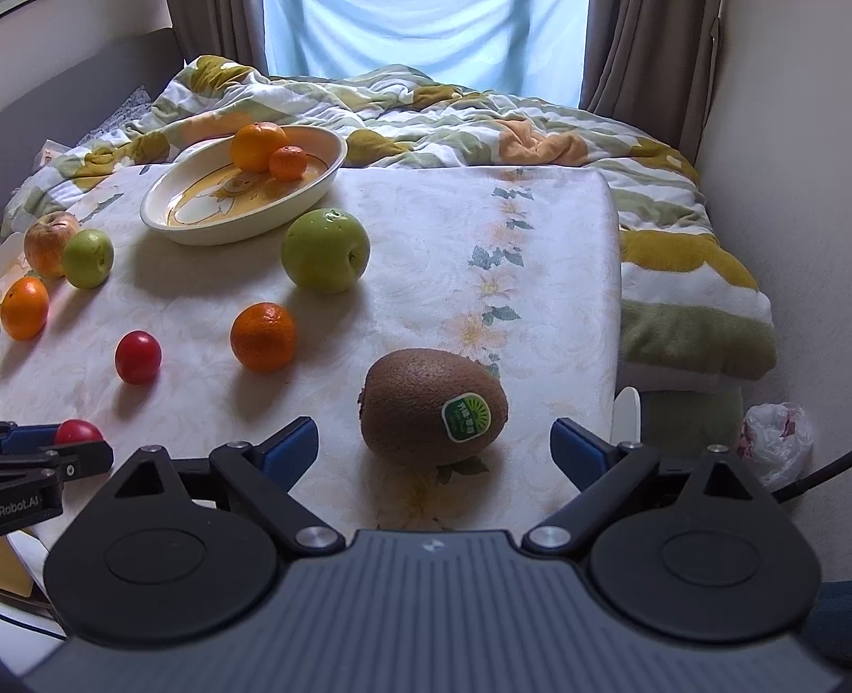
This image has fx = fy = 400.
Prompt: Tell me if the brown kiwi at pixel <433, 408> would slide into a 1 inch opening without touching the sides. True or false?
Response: False.

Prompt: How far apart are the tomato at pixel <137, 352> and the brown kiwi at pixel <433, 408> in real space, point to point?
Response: 6.8 inches.

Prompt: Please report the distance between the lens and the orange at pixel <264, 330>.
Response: 7.3 inches.

